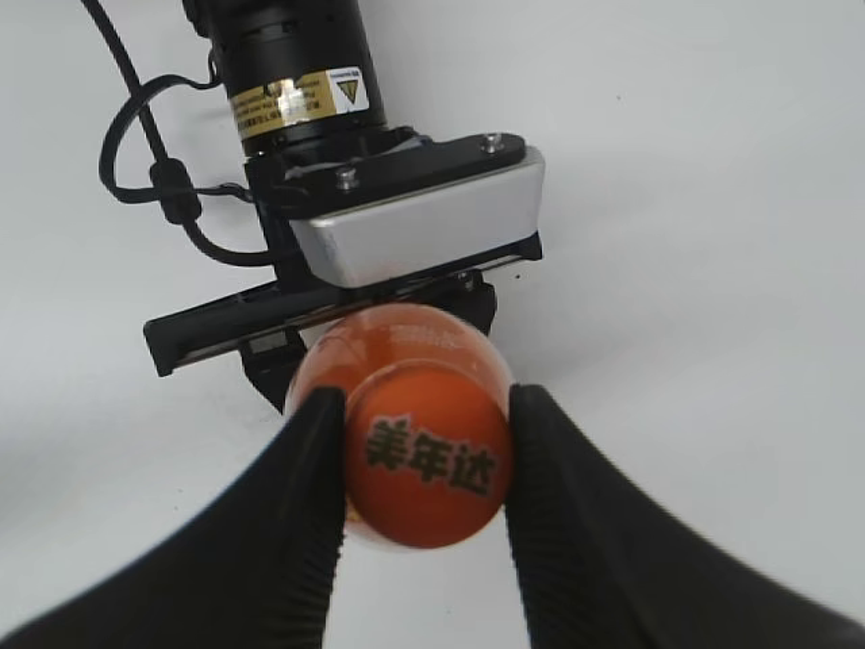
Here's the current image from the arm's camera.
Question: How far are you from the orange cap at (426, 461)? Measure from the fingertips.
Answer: That's about 1.6 centimeters.

